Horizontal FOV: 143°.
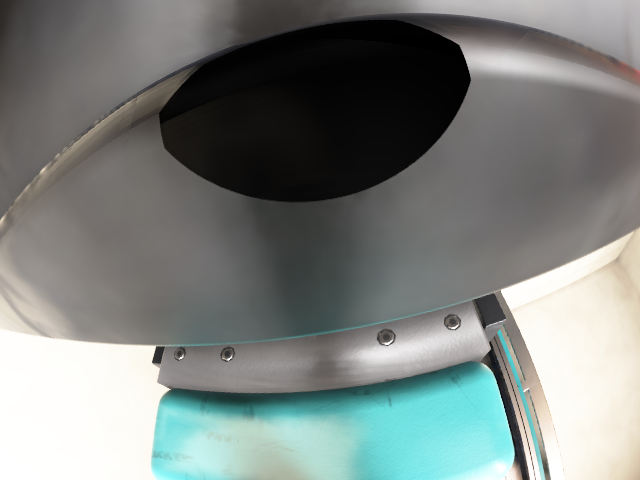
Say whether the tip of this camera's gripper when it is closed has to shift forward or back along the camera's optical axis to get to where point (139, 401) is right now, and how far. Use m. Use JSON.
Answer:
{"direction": "forward", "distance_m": 1.300}

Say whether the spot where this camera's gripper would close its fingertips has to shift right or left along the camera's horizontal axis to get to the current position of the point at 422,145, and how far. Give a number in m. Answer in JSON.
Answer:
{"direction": "right", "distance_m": 0.017}

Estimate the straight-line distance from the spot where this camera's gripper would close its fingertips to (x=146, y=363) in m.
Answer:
2.409

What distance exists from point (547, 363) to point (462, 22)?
3.137m

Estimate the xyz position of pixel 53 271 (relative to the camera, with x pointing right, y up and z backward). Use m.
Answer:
(-0.040, -0.005, -0.023)

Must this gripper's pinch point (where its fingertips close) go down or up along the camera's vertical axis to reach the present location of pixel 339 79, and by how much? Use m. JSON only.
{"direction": "up", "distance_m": 0.017}

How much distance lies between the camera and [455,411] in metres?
0.041

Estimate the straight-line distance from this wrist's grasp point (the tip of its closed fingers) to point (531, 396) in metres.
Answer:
0.594

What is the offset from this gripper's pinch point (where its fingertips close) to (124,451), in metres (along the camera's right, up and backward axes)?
(-1.459, -1.583, -0.902)

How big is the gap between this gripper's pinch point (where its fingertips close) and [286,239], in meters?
0.109

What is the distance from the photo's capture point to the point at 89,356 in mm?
1139

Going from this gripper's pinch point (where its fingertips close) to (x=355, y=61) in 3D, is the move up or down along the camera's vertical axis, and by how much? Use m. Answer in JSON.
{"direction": "up", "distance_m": 0.018}

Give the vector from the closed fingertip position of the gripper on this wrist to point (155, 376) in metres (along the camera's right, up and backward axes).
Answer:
(-1.464, -1.219, -1.598)

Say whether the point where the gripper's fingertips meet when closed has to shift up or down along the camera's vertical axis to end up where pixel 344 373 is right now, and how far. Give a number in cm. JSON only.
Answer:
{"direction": "down", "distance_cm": 3.3}

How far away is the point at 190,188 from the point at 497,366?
59.1 centimetres

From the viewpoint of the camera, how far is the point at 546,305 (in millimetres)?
2091

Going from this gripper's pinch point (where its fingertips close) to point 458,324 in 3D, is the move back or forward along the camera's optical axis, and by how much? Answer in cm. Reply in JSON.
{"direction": "back", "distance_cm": 7.5}

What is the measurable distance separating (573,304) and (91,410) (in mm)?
4740

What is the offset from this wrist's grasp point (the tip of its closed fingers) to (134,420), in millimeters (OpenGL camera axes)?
(-1465, -1430, -1156)

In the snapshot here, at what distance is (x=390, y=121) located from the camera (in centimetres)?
3.0
